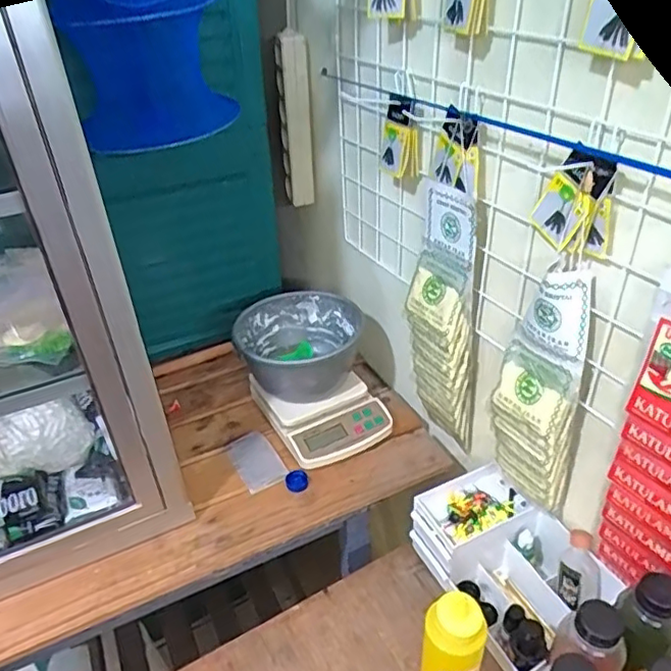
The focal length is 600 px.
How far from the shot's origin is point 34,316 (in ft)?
2.31

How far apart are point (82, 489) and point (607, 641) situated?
626 mm

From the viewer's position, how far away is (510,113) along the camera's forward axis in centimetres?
61.1

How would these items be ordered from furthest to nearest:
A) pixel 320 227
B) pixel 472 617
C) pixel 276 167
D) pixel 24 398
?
pixel 320 227, pixel 276 167, pixel 24 398, pixel 472 617

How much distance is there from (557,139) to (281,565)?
1.31 m

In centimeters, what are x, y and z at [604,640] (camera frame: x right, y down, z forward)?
(24.8, 28.2, 55.3)

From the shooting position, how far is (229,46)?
2.631ft

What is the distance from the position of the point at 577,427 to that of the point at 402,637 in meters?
0.34

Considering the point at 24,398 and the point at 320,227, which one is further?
the point at 320,227

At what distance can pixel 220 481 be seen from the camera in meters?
0.85

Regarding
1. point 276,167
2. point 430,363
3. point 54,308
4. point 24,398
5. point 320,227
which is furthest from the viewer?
point 320,227

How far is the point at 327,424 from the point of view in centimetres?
89.1

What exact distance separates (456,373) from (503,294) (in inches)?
4.76

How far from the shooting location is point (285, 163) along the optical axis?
97.8 cm

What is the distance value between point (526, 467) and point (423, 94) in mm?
464

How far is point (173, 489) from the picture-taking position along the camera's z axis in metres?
0.77

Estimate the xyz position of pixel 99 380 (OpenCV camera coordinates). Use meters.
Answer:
(-0.278, 0.054, 0.705)

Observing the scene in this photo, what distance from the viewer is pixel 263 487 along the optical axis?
0.84 meters

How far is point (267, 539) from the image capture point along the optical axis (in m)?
0.78

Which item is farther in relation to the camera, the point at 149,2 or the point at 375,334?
the point at 375,334

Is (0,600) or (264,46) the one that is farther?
(264,46)

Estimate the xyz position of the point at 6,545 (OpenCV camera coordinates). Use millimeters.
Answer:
(-396, 252, 720)

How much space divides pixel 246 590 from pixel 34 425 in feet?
3.12
